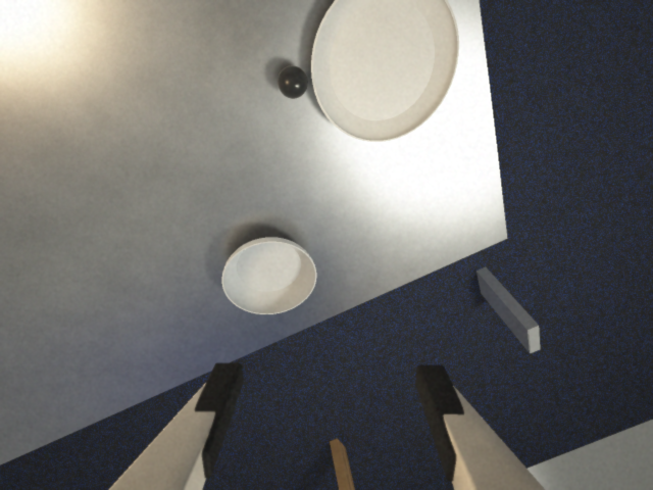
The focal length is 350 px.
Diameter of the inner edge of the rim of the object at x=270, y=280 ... 11.2 centimeters
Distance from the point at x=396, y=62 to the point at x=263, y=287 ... 31.0 centimeters
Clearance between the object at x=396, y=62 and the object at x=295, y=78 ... 0.4 centimeters
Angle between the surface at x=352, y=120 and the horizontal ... 24 degrees
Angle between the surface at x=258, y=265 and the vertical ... 90 degrees
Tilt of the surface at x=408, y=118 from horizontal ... 27 degrees
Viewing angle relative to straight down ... 36 degrees
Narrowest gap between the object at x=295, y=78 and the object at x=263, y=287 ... 15.4 centimeters
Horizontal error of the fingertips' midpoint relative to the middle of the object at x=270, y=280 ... 19.0 centimeters
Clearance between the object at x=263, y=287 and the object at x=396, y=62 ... 13.7 centimeters
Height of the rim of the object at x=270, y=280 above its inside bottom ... 2.7 centimeters
